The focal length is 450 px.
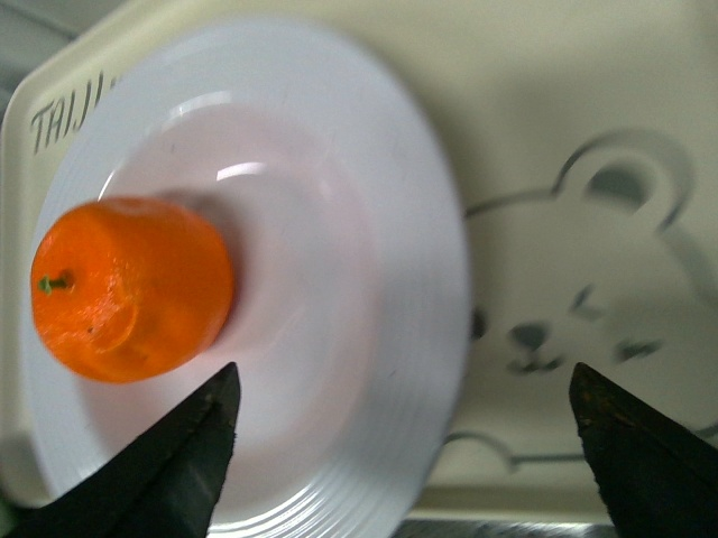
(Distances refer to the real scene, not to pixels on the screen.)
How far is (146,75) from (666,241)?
24.3 cm

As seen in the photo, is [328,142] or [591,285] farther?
[328,142]

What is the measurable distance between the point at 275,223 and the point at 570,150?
0.395 feet

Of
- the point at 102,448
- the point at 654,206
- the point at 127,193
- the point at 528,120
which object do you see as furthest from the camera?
the point at 127,193

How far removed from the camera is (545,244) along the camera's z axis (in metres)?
0.156

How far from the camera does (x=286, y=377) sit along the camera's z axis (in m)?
0.180

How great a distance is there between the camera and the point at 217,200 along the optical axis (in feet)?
0.685

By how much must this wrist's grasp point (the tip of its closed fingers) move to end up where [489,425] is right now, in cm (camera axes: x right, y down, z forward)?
(3.6, 2.8, 5.0)

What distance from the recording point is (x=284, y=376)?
18.1cm

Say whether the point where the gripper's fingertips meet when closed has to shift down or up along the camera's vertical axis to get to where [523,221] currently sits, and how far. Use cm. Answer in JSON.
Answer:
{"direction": "up", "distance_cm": 4.2}

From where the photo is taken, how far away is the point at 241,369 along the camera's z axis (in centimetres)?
18.8

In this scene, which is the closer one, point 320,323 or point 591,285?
point 591,285

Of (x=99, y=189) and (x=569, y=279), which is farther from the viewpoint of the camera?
(x=99, y=189)

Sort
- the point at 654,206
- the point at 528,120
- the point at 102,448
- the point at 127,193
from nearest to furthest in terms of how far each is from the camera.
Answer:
the point at 654,206, the point at 528,120, the point at 102,448, the point at 127,193

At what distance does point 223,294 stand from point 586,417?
14.2cm

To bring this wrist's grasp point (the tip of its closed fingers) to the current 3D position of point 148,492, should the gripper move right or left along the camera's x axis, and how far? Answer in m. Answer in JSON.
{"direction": "left", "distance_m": 0.041}

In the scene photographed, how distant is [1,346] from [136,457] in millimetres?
240

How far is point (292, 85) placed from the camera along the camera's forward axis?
183mm

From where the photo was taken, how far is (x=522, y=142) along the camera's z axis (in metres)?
0.166

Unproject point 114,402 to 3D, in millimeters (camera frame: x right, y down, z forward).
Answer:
(-113, 59, 205)

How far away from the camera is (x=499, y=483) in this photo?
0.478 ft

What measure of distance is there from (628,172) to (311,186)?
119mm

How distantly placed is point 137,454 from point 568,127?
16.5 centimetres

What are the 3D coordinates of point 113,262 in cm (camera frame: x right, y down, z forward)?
(-8.3, -0.4, 15.1)

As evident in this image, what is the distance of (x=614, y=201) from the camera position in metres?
0.150

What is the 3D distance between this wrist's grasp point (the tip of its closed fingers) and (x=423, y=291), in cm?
5.8

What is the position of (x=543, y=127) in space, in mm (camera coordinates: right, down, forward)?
(68, -54, 164)
